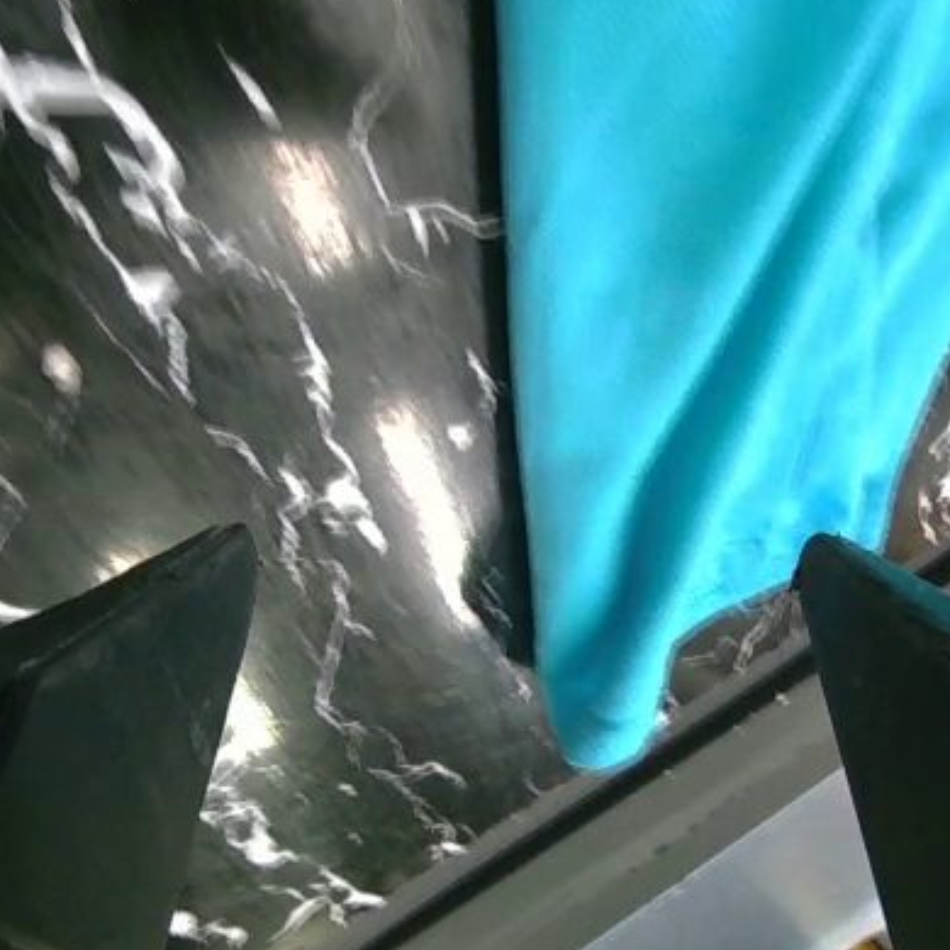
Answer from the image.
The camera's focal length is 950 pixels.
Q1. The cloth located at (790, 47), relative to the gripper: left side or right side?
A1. Right

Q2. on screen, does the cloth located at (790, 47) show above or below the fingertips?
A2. Above

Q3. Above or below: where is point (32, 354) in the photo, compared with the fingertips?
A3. Above

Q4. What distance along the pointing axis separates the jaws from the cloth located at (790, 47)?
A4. 92 mm

